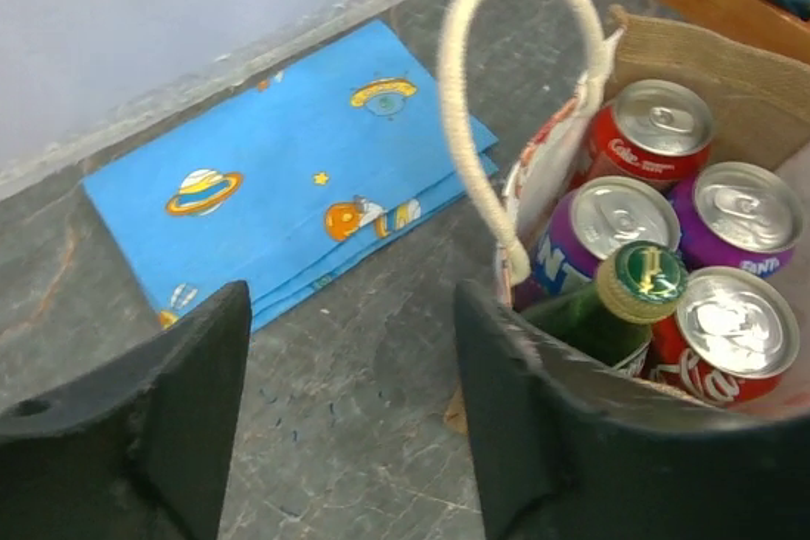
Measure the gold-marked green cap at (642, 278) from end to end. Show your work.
True span ≈ 2.9 cm
Opposite edges: (623, 317), (659, 245)
Span in pixels = √((659 − 623)² + (317 − 245)²) = 80 px
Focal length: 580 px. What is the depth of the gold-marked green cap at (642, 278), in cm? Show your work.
Distance from the camera = focal length × true span / span in pixels = 580 × 2.9 / 80 = 21.0 cm
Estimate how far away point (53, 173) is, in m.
0.460
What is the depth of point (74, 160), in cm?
46.3
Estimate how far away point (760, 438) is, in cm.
4.0
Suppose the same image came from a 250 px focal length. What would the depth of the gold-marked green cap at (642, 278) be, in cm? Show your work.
Distance from the camera = focal length × true span / span in pixels = 250 × 2.9 / 80 = 9.1 cm
